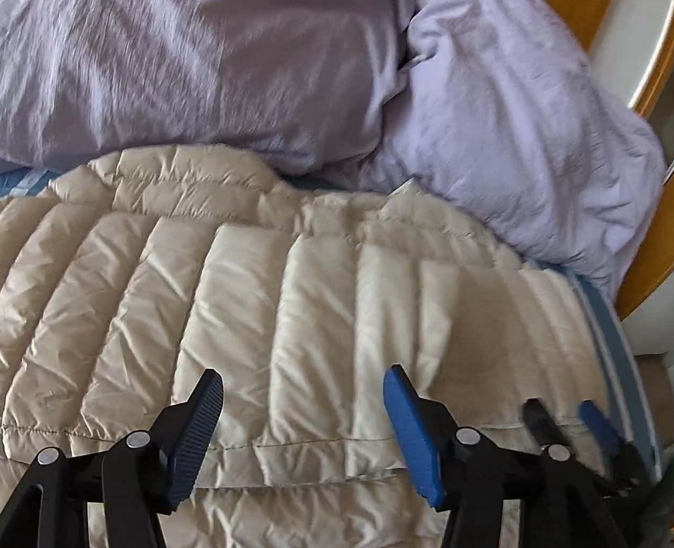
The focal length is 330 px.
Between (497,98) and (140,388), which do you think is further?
(497,98)

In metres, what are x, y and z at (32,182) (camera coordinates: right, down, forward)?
(-0.321, -0.106, 0.226)

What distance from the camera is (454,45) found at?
26.6 cm

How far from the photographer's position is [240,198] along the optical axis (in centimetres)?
24.1

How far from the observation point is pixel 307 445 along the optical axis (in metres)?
0.14

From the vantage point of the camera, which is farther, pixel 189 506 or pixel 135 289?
pixel 135 289

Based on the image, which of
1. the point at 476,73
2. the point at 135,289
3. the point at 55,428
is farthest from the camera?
the point at 476,73

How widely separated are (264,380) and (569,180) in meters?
0.44

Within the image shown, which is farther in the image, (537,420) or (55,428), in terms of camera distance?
(537,420)

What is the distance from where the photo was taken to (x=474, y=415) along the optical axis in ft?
0.64

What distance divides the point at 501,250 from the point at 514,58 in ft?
0.77

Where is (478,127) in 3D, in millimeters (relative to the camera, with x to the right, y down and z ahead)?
(152, -154, 300)

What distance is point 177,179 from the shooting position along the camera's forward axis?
0.770 feet

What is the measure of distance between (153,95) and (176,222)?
129 millimetres

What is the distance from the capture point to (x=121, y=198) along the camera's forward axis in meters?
0.21

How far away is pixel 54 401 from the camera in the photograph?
10.1cm

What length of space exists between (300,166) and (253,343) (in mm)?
223

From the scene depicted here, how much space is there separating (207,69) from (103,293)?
0.20 meters

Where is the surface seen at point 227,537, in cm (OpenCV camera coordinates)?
(-4.6, 11.8, 10.6)

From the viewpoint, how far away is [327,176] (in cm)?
35.7

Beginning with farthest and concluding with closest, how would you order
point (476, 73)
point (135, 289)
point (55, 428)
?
point (476, 73) → point (135, 289) → point (55, 428)

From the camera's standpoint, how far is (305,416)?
0.468 feet

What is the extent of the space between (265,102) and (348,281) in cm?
18.7
